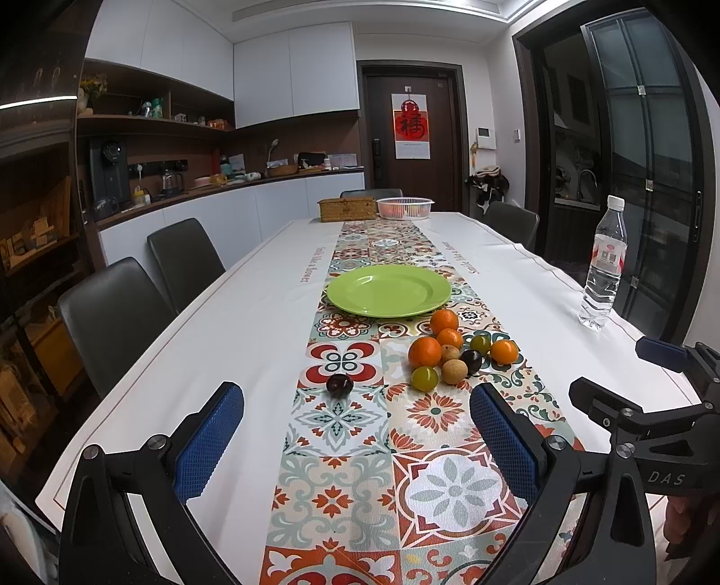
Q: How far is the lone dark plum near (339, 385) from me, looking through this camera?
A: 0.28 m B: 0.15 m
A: A
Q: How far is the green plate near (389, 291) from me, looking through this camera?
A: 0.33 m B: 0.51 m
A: B
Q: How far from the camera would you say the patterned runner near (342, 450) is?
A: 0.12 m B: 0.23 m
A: B
